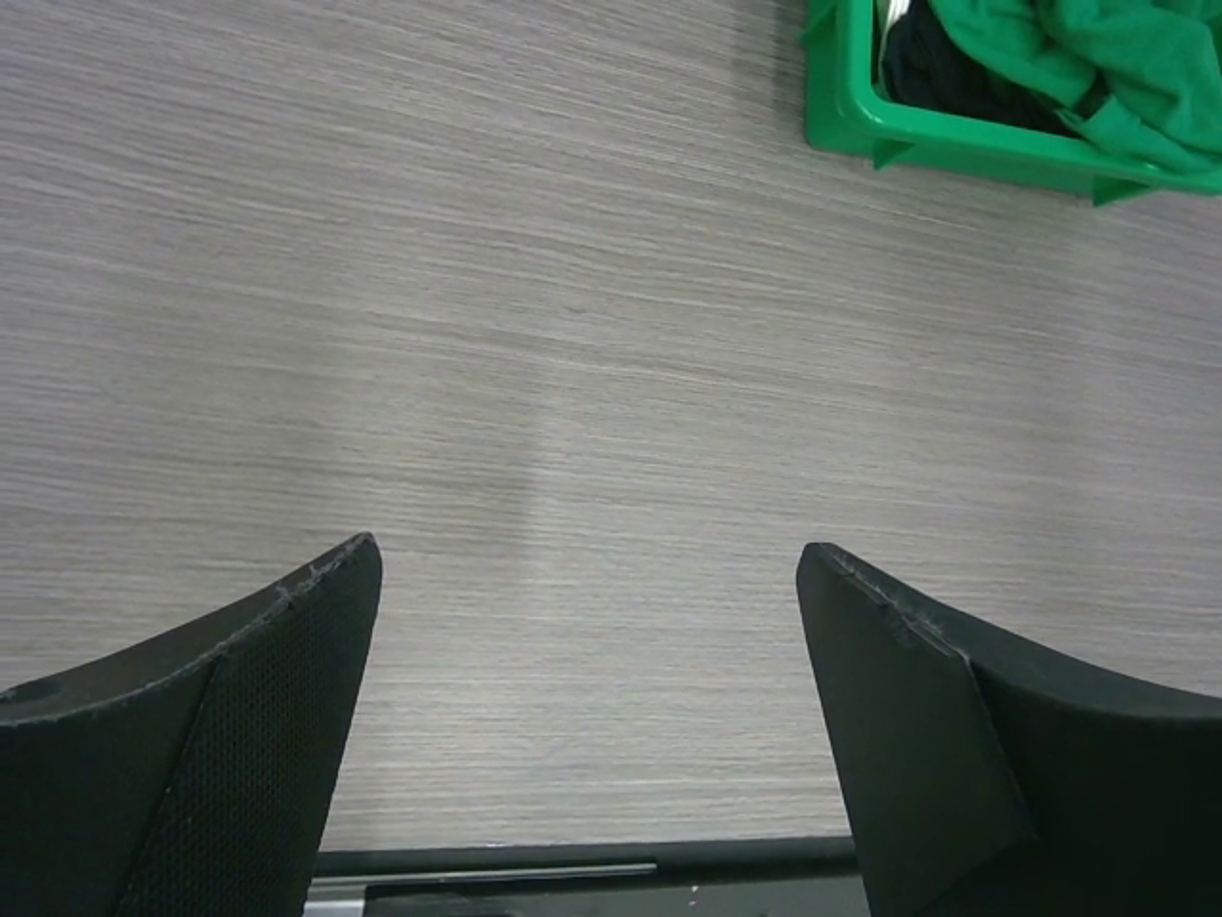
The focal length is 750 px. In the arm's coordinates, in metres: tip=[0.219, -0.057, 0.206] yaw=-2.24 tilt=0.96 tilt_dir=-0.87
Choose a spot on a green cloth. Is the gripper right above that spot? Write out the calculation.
Green cloth: pixel (1127, 71)
Spot straight below the gripper: (479, 524)
Error right in the picture ≈ 0.282 m
Error up in the picture ≈ 0.208 m
Picture right, in the arm's axes = (cos(yaw), sin(yaw)) = (cos(-2.24), sin(-2.24)) = (-0.620, -0.784)
Picture up, in the arm's axes = (-sin(yaw), cos(yaw)) = (0.784, -0.620)
Move = error right · picture right + error up · picture up = 0.282 · (-0.620, -0.784) + 0.208 · (0.784, -0.620) = (-0.012, -0.350) m
Goal = tip + move = (0.219, -0.057) + (-0.012, -0.350) = (0.207, -0.407) m
Length of the move = √((-0.012)² + (-0.350)²) = 0.350 m
Lined up (within 0.02 m)? 0.350 ≥ 0.02, so no
